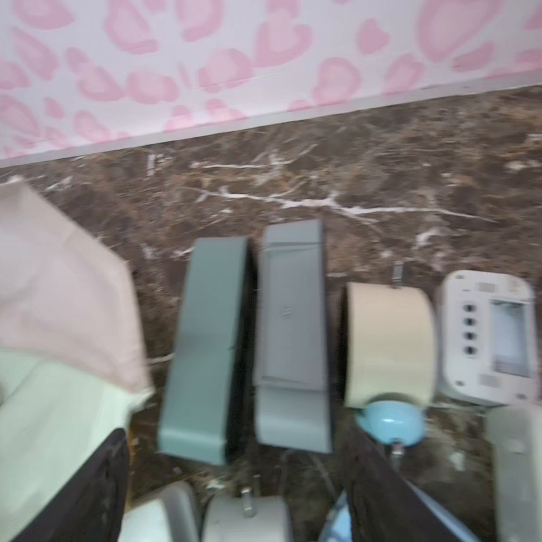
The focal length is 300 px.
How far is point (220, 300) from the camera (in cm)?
21.0
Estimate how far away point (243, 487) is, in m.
0.254
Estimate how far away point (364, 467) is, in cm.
7.7
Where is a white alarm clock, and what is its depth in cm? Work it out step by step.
Location: (489, 356)
Opposite edges: (486, 272), (489, 405)
Size in the image = √((489 - 486)² + (405 - 272)²) = 133 px
Real size ≈ 9.2 cm
Depth = focal length · real size / size in the image = 300 · 9.2 / 133 = 20.8 cm
